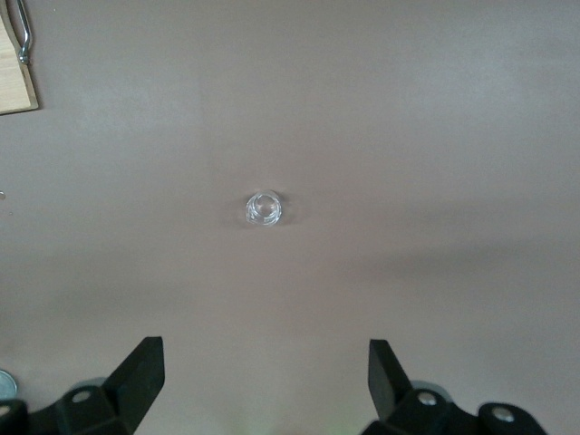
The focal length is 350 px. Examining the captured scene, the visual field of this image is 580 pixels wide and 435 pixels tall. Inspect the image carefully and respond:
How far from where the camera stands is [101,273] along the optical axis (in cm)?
57.0

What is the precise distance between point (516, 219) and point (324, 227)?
0.998 ft

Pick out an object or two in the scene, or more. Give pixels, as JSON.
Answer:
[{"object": "small clear glass", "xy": [264, 208]}]

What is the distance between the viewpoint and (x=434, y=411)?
98mm

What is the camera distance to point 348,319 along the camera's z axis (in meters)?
0.588

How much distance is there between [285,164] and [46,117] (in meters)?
0.362

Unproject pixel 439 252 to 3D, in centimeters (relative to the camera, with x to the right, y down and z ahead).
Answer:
(23.8, 5.4, 56.3)

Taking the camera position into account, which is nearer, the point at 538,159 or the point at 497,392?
the point at 538,159

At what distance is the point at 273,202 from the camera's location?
21.36 inches

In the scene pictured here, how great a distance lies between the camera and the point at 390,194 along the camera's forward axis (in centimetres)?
54.2

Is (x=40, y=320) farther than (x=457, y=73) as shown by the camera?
Yes

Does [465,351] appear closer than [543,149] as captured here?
No

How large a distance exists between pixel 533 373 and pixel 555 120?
0.431 m

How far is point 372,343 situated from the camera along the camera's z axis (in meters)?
0.145

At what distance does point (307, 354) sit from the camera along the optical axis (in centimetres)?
60.3

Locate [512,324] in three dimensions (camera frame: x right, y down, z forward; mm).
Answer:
(375, 180, 592)

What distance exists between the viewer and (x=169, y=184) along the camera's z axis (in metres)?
0.538

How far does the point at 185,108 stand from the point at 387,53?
0.993ft
